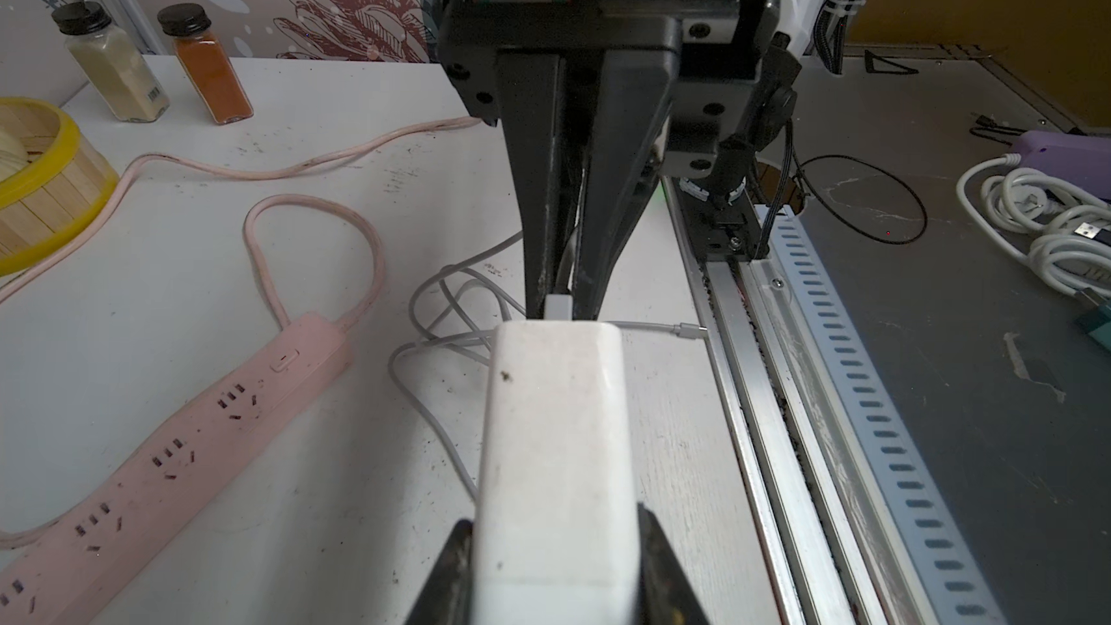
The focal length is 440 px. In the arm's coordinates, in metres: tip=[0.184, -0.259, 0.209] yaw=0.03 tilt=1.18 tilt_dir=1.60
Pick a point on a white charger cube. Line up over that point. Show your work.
White charger cube: at (556, 550)
Going straight down, the gripper lands at: (543, 533)
Gap right in the image ≈ 0.002 m
Gap up in the image ≈ -0.008 m
Image right, in the arm's axes = (cos(yaw), sin(yaw)) = (cos(0.03), sin(0.03)) = (1.000, 0.030)
Image up, in the arm's axes = (-sin(yaw), cos(yaw)) = (-0.030, 1.000)
Move = gap right · image right + gap up · image up = 0.002 · (1.000, 0.030) + (-0.008) · (-0.030, 1.000) = (0.002, -0.008) m
Goal = tip + move = (0.184, -0.259) + (0.002, -0.008) = (0.186, -0.267) m
Length of the move = √(0.002² + (-0.008)²) = 0.008 m
Lined up before moving (within 0.02 m)? 0.008 < 0.02, so yes
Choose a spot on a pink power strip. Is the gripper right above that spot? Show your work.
Pink power strip: at (23, 618)
Going straight down, the gripper lands at: (543, 533)
Gap right in the image ≈ -0.259 m
Gap up in the image ≈ 0.000 m
Image right, in the arm's axes = (cos(yaw), sin(yaw)) = (cos(0.03), sin(0.03)) = (1.000, 0.030)
Image up, in the arm's axes = (-sin(yaw), cos(yaw)) = (-0.030, 1.000)
Move = gap right · image right + gap up · image up = -0.259 · (1.000, 0.030) + 0.000 · (-0.030, 1.000) = (-0.259, -0.008) m
Goal = tip + move = (0.184, -0.259) + (-0.259, -0.008) = (-0.075, -0.267) m
Length of the move = √((-0.259)² + (-0.008)²) = 0.259 m
Lined up (within 0.02 m)? 0.259 ≥ 0.02, so no
